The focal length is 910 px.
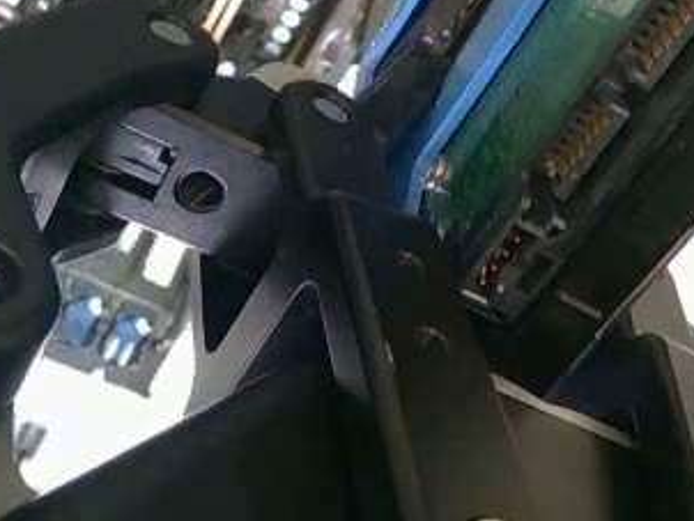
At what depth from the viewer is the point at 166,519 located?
0.214 ft

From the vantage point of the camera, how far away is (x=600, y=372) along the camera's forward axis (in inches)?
4.23

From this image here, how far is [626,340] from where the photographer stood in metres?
0.11

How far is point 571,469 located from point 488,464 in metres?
0.02

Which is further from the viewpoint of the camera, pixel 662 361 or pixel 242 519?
pixel 662 361

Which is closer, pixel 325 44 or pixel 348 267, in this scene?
pixel 348 267

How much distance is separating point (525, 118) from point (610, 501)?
0.151 ft

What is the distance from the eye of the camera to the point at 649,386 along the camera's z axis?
0.315 feet

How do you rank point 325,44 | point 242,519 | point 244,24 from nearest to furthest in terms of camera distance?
point 242,519
point 325,44
point 244,24

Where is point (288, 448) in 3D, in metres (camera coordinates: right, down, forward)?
(-0.004, 0.015, 0.075)

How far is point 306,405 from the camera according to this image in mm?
79

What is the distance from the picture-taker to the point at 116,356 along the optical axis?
371 mm

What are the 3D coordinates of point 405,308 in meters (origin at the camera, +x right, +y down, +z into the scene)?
(0.005, 0.004, 0.082)

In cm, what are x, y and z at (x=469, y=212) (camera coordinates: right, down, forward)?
(1.5, -0.6, 11.3)

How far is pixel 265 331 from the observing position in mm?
95

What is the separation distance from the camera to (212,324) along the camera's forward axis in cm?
10.7

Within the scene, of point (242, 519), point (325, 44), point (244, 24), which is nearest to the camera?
point (242, 519)

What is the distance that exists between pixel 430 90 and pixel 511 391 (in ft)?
0.18

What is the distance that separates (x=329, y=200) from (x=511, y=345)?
0.106ft

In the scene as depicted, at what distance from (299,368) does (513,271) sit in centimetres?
3.4

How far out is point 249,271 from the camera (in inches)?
4.37

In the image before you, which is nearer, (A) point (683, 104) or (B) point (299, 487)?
(B) point (299, 487)
